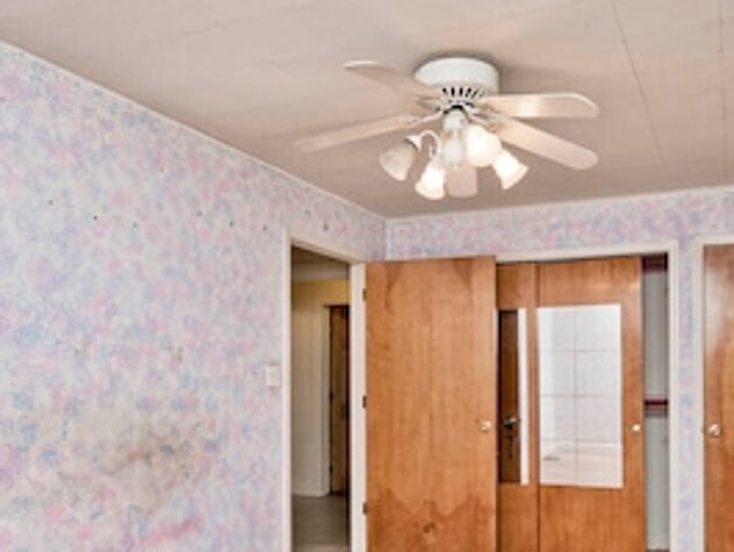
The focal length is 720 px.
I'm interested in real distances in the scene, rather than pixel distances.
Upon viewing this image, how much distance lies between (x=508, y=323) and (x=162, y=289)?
7.98ft

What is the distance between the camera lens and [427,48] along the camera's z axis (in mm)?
2611

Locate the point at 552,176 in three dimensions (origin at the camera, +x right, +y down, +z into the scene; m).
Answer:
(1.06, -0.53, 4.06)

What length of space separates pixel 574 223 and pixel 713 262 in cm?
89

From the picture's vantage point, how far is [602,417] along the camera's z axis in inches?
176

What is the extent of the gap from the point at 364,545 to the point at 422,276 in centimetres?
187

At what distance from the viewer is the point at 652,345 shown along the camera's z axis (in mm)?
4728

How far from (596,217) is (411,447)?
6.31 feet

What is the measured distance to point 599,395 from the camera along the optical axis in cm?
449

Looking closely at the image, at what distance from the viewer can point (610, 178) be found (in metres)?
4.11

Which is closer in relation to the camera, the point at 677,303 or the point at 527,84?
the point at 527,84

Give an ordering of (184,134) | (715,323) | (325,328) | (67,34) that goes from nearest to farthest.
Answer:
1. (67,34)
2. (184,134)
3. (715,323)
4. (325,328)

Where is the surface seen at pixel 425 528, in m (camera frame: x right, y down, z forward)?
(0.40, 1.68, 4.55)

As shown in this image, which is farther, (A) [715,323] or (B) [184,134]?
(A) [715,323]

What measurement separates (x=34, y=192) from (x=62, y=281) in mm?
328

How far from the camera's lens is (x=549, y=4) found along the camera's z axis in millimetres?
2298

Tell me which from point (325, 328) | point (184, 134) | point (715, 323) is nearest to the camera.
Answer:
point (184, 134)

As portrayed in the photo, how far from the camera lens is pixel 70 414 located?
279 cm

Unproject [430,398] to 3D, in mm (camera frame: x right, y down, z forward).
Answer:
(439, 831, 4674)

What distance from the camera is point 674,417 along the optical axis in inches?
164

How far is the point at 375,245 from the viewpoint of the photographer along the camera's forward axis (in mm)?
5111

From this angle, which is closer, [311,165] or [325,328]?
[311,165]

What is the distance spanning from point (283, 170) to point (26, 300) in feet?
5.82
